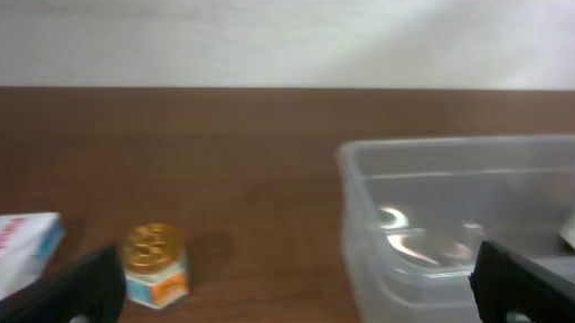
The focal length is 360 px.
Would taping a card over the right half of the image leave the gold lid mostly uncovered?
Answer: yes
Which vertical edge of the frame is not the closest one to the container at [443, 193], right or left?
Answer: left
